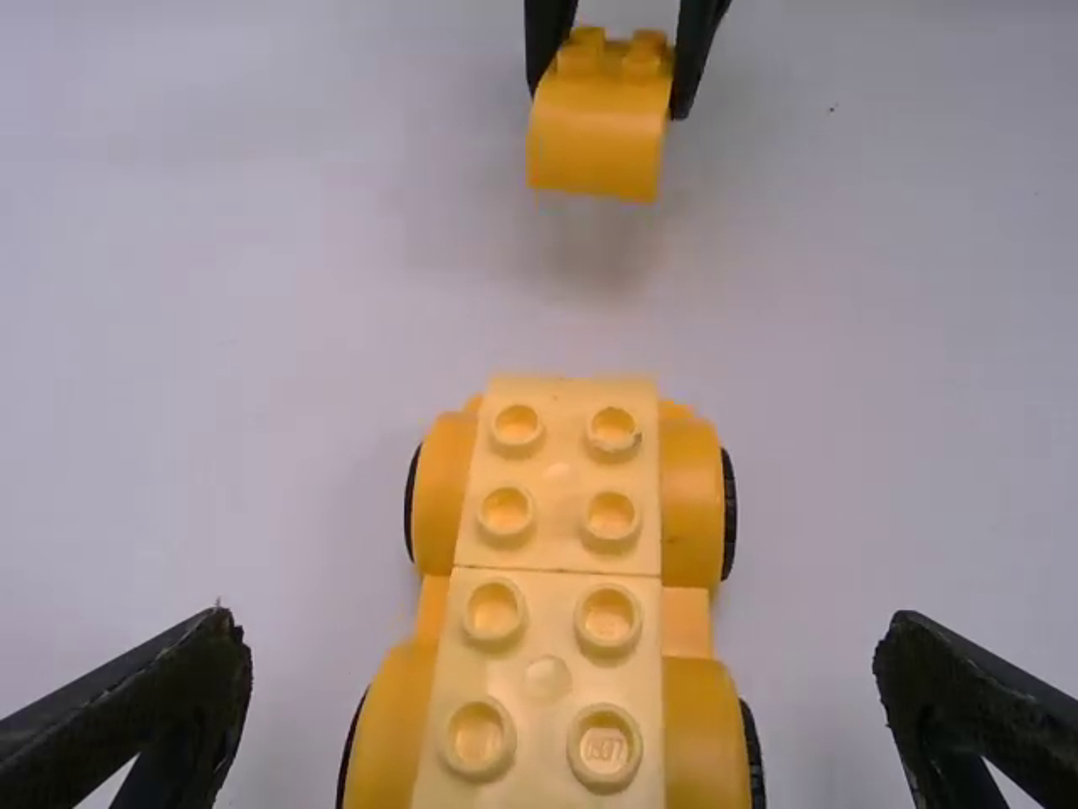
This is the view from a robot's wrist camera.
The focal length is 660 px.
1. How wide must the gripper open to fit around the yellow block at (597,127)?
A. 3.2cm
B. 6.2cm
A
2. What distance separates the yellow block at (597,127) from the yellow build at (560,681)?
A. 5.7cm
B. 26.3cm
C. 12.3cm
C
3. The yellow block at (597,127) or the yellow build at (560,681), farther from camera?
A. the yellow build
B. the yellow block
B
